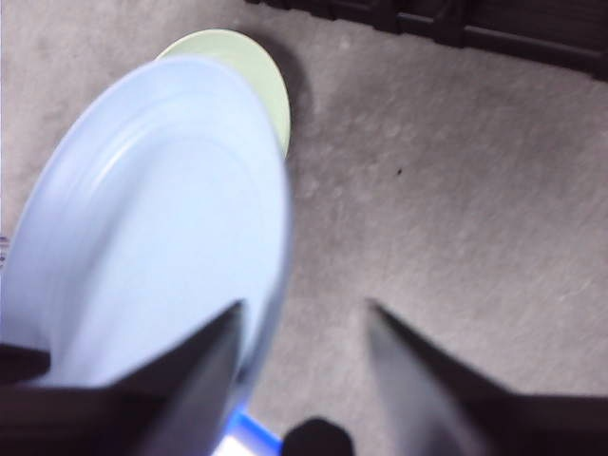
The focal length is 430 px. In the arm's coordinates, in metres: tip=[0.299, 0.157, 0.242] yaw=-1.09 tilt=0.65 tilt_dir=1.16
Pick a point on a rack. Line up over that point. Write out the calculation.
Rack: at (455, 25)
Where the gripper would land: (440, 299)
Error right in the picture ≈ 0.020 m
Error up in the picture ≈ 0.199 m
Picture right, in the arm's axes = (cos(yaw), sin(yaw)) = (cos(-1.09), sin(-1.09)) = (0.462, -0.887)
Picture up, in the arm's axes = (-sin(yaw), cos(yaw)) = (0.887, 0.462)
Move = error right * picture right + error up * picture up = 0.020 * (0.462, -0.887) + 0.199 * (0.887, 0.462) = (0.186, 0.074) m
Goal = tip + move = (0.299, 0.157) + (0.186, 0.074) = (0.485, 0.231) m
Distance to move = sqrt(0.186^2 + 0.074^2) = 0.200 m
Lined up already (within 0.02 m)? 0.200 >= 0.02, so no
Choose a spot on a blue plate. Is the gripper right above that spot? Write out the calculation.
Blue plate: at (142, 218)
Where the gripper would land: (440, 299)
Error right in the picture ≈ -0.106 m
Error up in the picture ≈ 0.042 m
Picture right, in the arm's axes = (cos(yaw), sin(yaw)) = (cos(-1.09), sin(-1.09)) = (0.462, -0.887)
Picture up, in the arm's axes = (-sin(yaw), cos(yaw)) = (0.887, 0.462)
Move = error right * picture right + error up * picture up = -0.106 * (0.462, -0.887) + 0.042 * (0.887, 0.462) = (-0.012, 0.113) m
Goal = tip + move = (0.299, 0.157) + (-0.012, 0.113) = (0.287, 0.270) m
Distance to move = sqrt((-0.012)^2 + 0.113^2) = 0.114 m
Lined up (within 0.02 m)? 0.114 >= 0.02, so no
